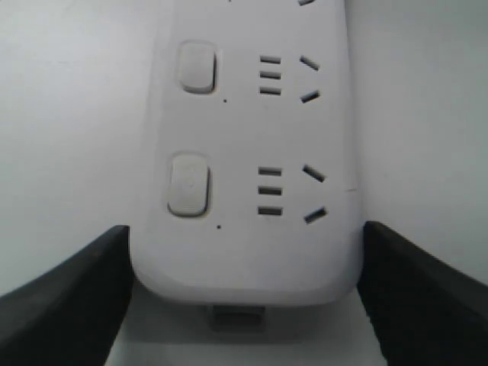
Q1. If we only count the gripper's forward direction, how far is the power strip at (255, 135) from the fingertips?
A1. about 1.8cm

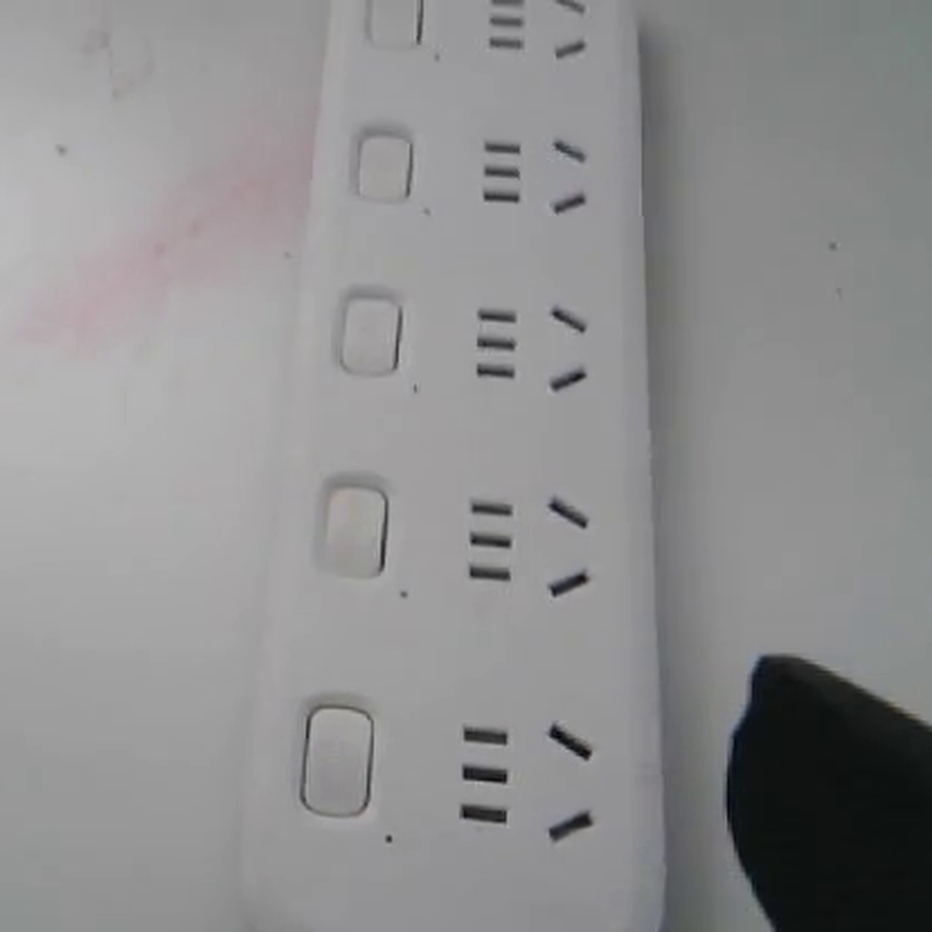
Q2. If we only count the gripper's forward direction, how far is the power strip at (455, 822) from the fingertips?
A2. about 5.3cm

